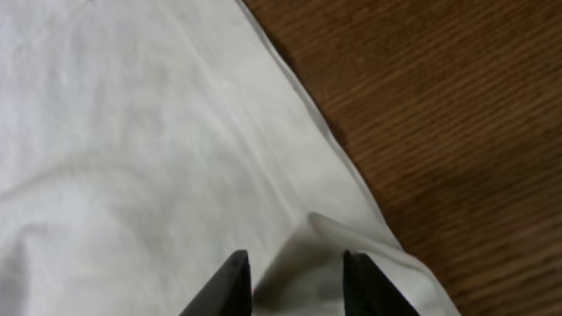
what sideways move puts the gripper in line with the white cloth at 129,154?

6.9 cm to the left.

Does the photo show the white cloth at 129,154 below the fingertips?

No.

